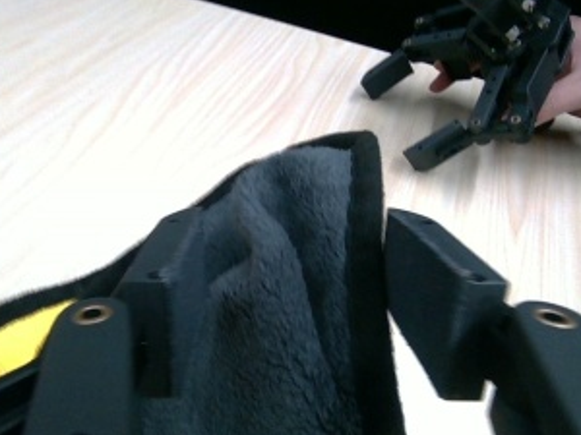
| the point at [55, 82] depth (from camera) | 31.8cm |
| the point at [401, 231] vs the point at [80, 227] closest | The point at [401, 231] |
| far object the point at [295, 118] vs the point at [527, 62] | The point at [295, 118] |
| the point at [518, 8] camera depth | 26.2cm |
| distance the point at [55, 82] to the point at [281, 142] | 18.8cm |
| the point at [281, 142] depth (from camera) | 30.9cm |
